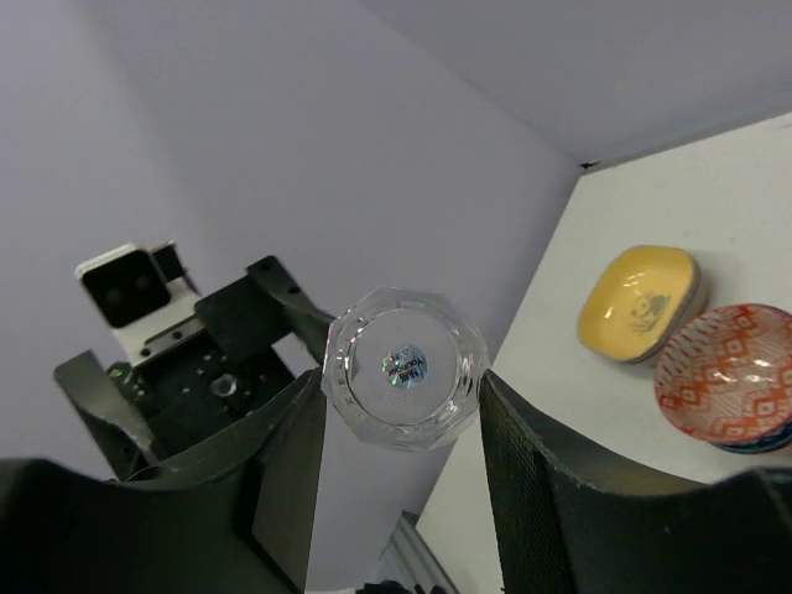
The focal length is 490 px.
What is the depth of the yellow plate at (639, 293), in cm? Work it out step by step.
Physical size: about 14.3 cm
Edge pixels: (602, 353), (669, 248)
Size in pixels = sqrt((669 - 602)^2 + (353 - 248)^2) = 125 px
Depth = focal length * physical size / size in pixels = 490 * 14.3 / 125 = 56.1 cm
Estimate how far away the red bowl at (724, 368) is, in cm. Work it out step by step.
Physical size: about 11.2 cm
Edge pixels: (723, 307), (723, 443)
Size in pixels = 443 - 307 = 136 px
Depth = focal length * physical size / size in pixels = 490 * 11.2 / 136 = 40.4 cm
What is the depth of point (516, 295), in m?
0.938
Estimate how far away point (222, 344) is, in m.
0.272
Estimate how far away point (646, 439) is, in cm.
50.5
